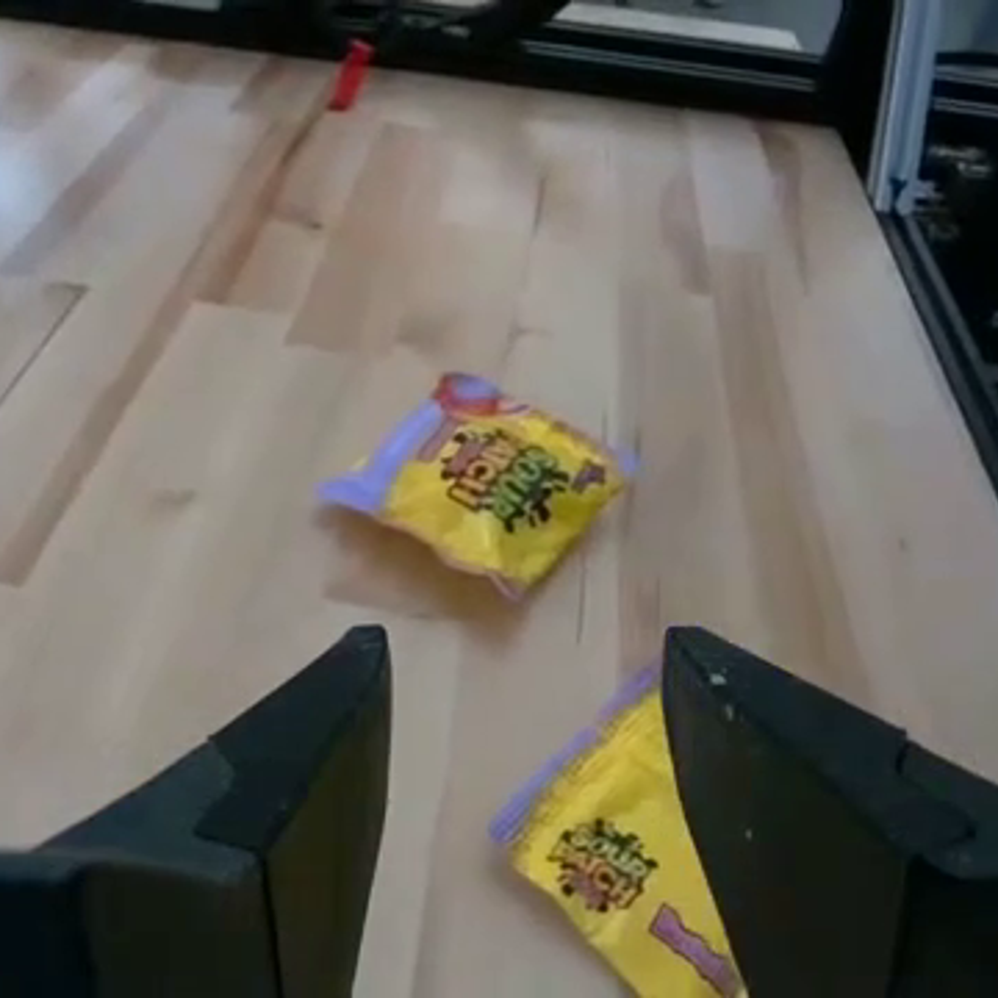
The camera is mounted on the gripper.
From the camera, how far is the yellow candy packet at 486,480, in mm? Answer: ~281 millimetres
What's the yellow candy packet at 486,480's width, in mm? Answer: ~69 millimetres
